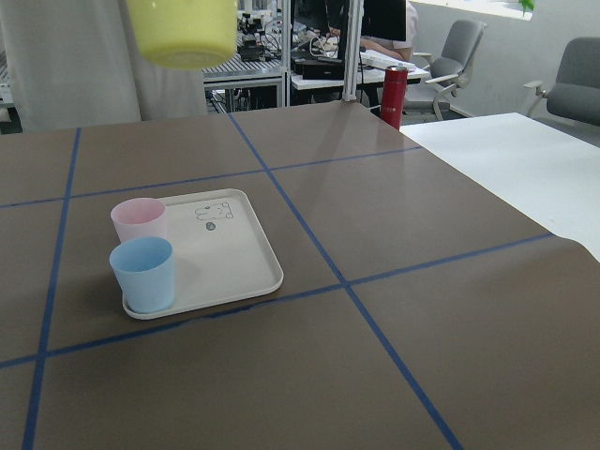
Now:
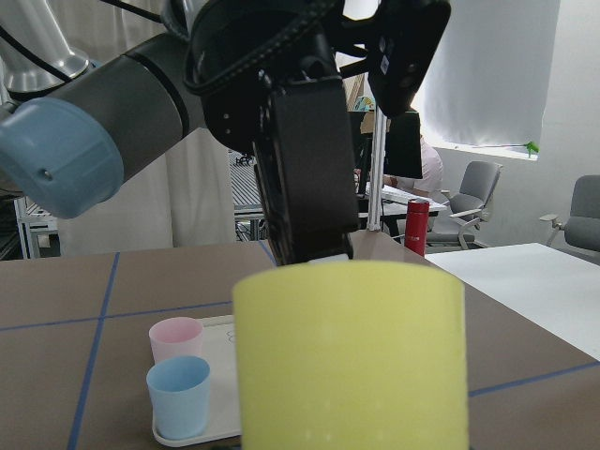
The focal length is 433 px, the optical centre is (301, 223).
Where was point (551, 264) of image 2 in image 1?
[526, 135]
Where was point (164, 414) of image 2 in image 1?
[131, 291]
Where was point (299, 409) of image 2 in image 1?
moved
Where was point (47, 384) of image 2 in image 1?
[17, 265]
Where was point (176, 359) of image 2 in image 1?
[139, 240]
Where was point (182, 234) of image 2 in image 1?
[149, 106]
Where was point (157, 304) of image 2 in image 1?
[123, 182]
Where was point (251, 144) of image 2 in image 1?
moved
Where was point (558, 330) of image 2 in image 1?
[520, 201]
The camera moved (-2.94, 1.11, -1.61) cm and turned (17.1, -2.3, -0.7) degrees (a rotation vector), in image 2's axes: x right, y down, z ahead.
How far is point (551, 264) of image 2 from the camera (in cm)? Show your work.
Same point in image 1: (526, 135)
Lens distortion: small
Corrected for the turn = (526, 135) rotated by (-17.1, 2.3, 0.7) degrees = (545, 268)
Shift in x = 545 - 551 = -6 px, too small to triangulate
Depth ≈ 143.5 cm
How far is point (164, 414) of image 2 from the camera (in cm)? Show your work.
Same point in image 1: (131, 291)
Lens distortion: small
Corrected for the turn = (131, 291) rotated by (-17.1, 2.3, 0.7) degrees = (134, 430)
Shift in x = 134 - 164 = -30 px
Pixels from centre = 134 - 301 = -167 px
Depth = (focal length · move right - pixels from centre · move ahead) / shift = (433 · (-2.94) - (-167) · (-1.61)) / (-30) = (-1273.02 - 268.87) / (-30) = -1541.89 / (-30) = 51.4 cm
